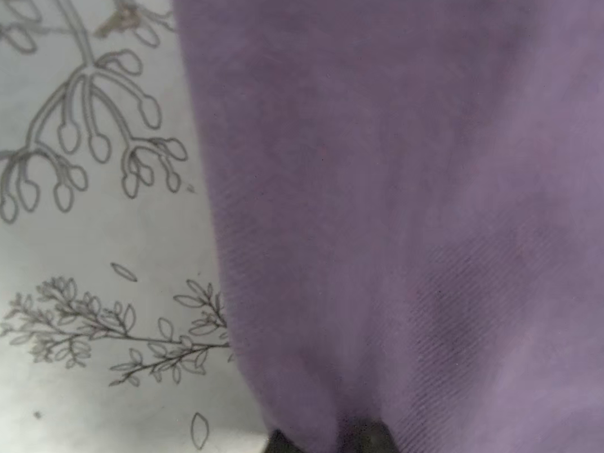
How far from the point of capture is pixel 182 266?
8.4cm

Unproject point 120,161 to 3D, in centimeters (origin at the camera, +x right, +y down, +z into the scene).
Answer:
(-3.5, -1.2, 7.5)

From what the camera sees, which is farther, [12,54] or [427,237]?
[427,237]

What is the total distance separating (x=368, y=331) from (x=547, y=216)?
1.99 inches

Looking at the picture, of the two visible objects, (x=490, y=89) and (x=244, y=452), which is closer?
(x=490, y=89)

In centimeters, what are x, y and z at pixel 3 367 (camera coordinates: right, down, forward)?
(-6.0, 2.6, 7.9)

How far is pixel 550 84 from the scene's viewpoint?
0.267ft

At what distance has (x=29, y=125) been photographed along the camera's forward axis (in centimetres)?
6.9

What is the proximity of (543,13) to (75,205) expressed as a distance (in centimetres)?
10.3

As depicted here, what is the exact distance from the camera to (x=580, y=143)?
8.6cm

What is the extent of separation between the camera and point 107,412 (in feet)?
0.289

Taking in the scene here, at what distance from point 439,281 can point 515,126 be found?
37mm

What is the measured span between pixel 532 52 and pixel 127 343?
106 mm

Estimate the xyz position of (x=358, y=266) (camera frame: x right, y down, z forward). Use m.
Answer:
(0.013, 0.008, 0.086)

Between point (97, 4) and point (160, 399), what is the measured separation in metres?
0.078

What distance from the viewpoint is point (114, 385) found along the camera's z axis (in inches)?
3.41

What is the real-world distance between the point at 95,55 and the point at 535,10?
0.088 metres

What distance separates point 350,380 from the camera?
0.298 ft

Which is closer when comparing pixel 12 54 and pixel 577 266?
pixel 12 54

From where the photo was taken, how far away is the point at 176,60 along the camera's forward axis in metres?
0.073

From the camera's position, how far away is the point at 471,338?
0.307 feet
